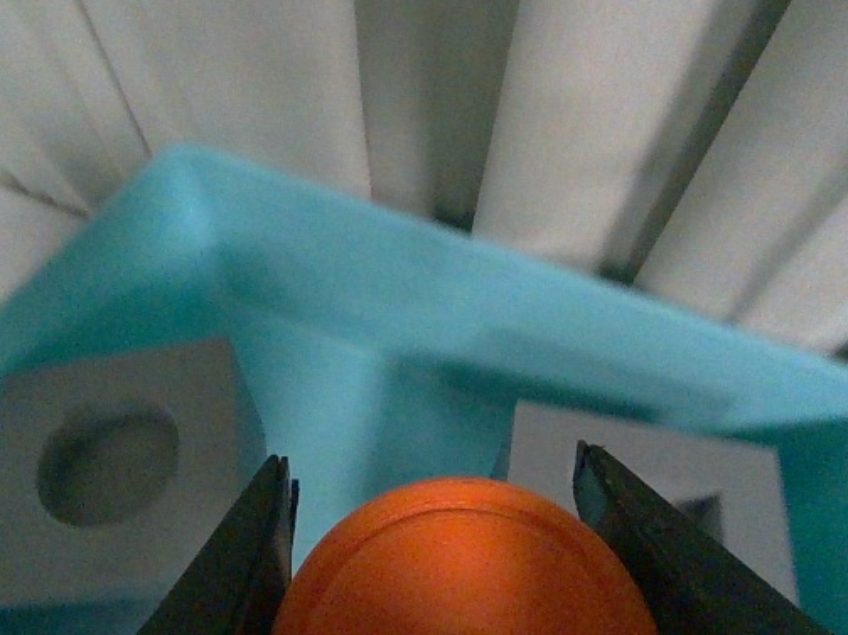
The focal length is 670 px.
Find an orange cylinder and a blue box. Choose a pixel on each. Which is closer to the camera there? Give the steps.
Orange cylinder: pixel (457, 593), depth: about 7.6 cm
Blue box: pixel (390, 334), depth: about 32.2 cm
Compare the depths: 7.6 < 32.2
Closer to the camera: orange cylinder
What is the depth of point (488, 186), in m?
0.236
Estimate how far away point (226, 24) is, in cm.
24.2
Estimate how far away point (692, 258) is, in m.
0.224
